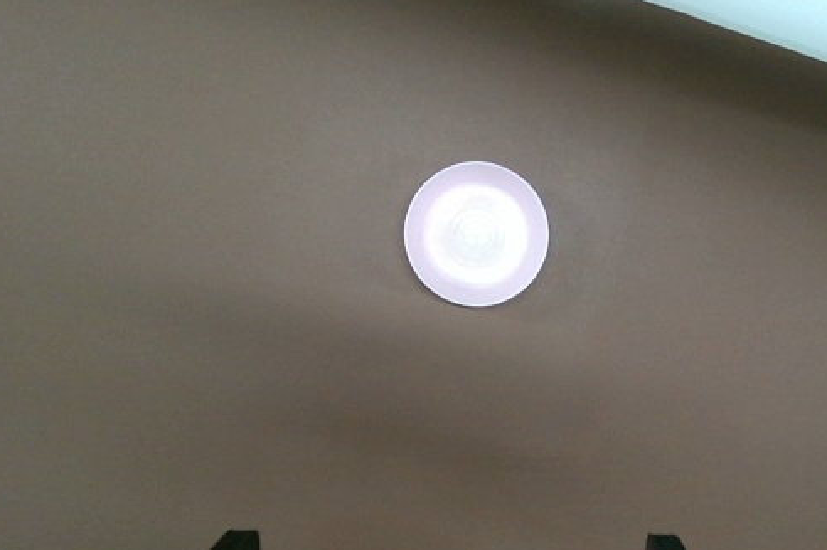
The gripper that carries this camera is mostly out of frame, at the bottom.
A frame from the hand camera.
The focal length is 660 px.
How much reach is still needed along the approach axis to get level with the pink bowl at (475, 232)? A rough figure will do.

42 centimeters

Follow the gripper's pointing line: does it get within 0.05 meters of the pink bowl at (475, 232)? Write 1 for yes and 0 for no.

0

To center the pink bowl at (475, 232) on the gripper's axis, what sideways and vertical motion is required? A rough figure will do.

1 centimeter to the left; 8 centimeters up

